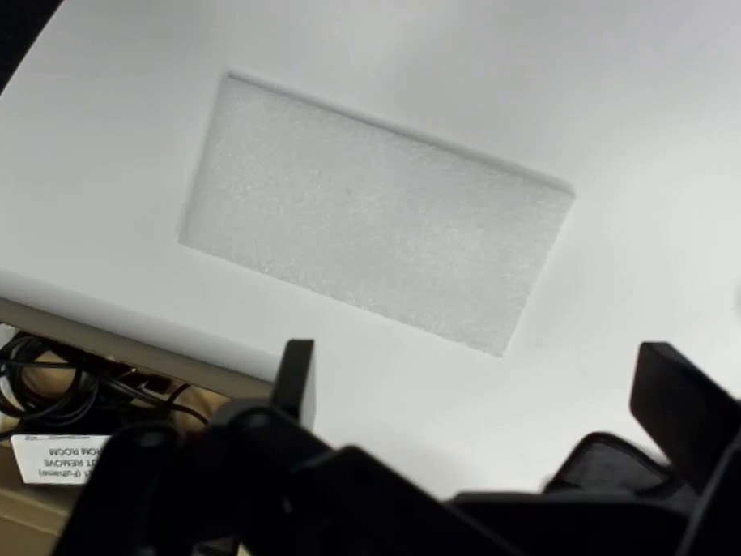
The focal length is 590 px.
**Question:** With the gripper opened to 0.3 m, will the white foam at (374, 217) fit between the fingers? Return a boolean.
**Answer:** True

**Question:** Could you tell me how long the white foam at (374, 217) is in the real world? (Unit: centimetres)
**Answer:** 23.2

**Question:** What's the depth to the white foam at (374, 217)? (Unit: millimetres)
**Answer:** 389

